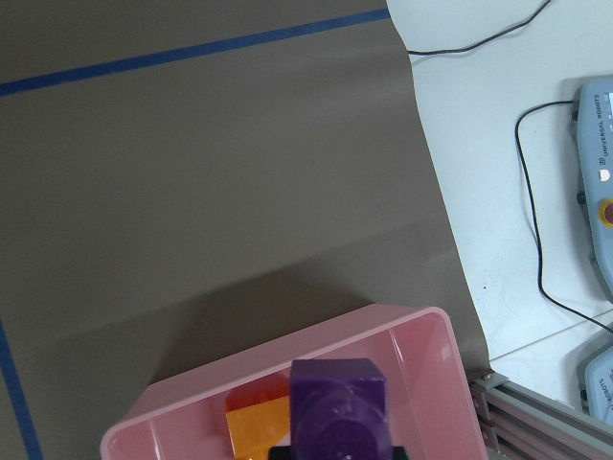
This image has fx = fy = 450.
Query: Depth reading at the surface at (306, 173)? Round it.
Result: 16 inches
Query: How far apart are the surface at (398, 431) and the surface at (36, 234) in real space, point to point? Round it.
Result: 14 inches
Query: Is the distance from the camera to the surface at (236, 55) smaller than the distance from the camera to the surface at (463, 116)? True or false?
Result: True
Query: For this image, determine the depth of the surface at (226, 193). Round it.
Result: 15 inches
